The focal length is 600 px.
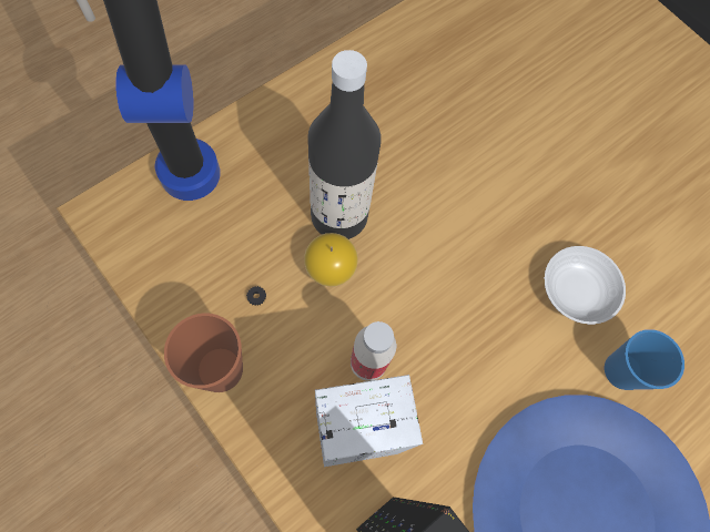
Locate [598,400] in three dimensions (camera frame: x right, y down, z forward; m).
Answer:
(0.288, 0.160, 0.708)

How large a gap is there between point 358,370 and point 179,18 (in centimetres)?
162.5

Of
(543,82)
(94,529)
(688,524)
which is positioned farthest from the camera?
(94,529)

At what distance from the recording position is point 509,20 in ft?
3.018

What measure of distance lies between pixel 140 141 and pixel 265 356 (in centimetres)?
124.1

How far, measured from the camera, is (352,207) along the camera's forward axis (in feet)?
2.267

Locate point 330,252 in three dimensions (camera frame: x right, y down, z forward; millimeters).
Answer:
(-30, -16, 708)

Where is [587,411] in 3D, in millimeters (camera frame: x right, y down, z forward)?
(274, 172, 706)

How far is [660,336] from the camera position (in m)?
0.682

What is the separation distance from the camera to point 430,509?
1.375ft

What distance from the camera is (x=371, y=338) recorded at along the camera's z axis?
597 millimetres

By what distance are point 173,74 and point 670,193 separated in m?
0.667

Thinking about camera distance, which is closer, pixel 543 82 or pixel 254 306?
pixel 254 306

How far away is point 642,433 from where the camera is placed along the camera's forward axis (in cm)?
70.0

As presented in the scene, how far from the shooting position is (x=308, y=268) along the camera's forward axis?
0.720 meters

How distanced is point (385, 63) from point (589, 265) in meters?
0.408

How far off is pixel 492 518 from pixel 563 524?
0.083 metres

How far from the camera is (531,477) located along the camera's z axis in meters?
0.687

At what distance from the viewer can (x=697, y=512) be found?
67.2 cm

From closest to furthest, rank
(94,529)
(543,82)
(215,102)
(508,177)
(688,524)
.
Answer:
(688,524)
(508,177)
(543,82)
(94,529)
(215,102)

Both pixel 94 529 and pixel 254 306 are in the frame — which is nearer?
pixel 254 306

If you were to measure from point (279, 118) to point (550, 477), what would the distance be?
57.9 centimetres
